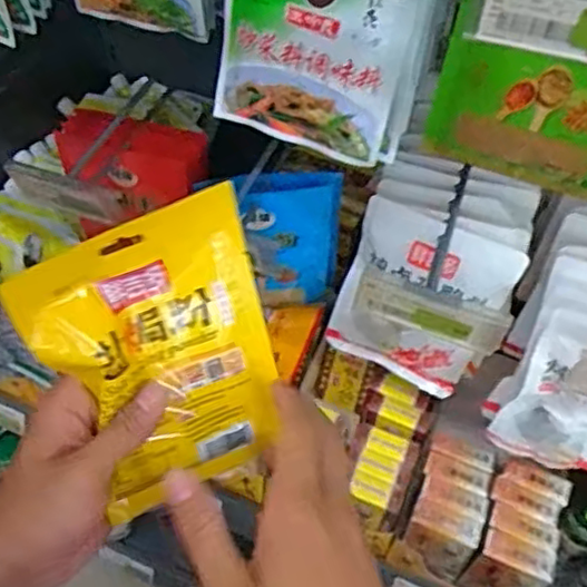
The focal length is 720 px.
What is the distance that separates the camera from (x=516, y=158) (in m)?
0.454

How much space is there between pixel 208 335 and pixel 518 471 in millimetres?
403

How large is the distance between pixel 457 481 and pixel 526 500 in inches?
2.42

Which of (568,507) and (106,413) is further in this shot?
(568,507)

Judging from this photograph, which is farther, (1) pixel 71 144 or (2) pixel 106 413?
(1) pixel 71 144

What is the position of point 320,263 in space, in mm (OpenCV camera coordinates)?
(24, -28, 660)

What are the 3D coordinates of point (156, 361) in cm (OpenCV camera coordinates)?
(-7.8, 3.8, 41.2)

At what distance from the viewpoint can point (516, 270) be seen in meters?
0.553

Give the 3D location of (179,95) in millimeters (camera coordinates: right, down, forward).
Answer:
(-150, -261, 925)

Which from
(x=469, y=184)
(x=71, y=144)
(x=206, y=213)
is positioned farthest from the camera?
(x=71, y=144)

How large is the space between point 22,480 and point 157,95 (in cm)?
64.9

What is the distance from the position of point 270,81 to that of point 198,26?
0.398 ft

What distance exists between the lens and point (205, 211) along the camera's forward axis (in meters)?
0.382

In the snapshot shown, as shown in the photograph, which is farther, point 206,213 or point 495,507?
point 495,507

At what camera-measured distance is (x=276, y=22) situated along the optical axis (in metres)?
0.410

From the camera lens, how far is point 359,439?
0.711 m

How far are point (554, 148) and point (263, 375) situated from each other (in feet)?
0.735

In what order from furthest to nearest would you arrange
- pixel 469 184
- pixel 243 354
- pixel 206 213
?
pixel 469 184, pixel 243 354, pixel 206 213

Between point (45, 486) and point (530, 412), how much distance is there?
38.2cm

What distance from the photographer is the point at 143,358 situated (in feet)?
1.337

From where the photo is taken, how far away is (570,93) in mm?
405

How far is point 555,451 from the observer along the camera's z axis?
595mm

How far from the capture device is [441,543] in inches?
26.25
